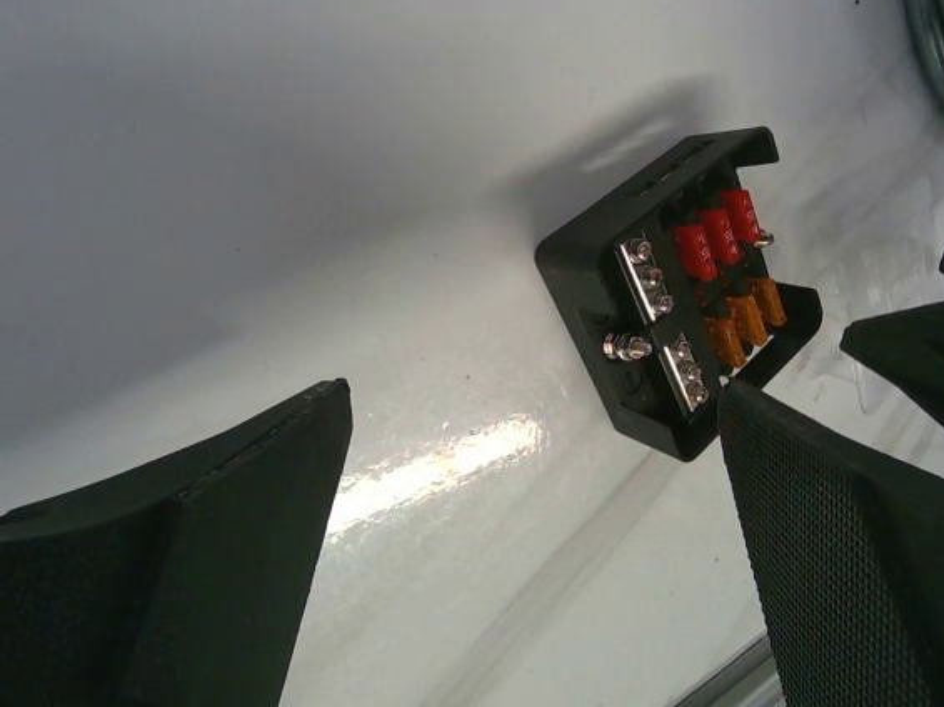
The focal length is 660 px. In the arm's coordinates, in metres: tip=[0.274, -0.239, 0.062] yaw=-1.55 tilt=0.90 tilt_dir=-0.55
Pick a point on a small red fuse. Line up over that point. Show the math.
Small red fuse: at (691, 239)
Where the gripper would land: (408, 345)
Offset right in the picture ≈ 0.084 m
Offset up in the picture ≈ 0.030 m
Picture right, in the arm's axes = (cos(yaw), sin(yaw)) = (cos(-1.55), sin(-1.55)) = (0.021, -1.000)
Picture up, in the arm's axes = (-sin(yaw), cos(yaw)) = (1.000, 0.021)
Move = offset right * picture right + offset up * picture up = 0.084 * (0.021, -1.000) + 0.030 * (1.000, 0.021) = (0.032, -0.083) m
Target = tip + move = (0.274, -0.239) + (0.032, -0.083) = (0.306, -0.322) m
Distance to move = sqrt(0.032^2 + (-0.083)^2) = 0.089 m
Lined up already (within 0.02 m)? 0.089 >= 0.02, so no
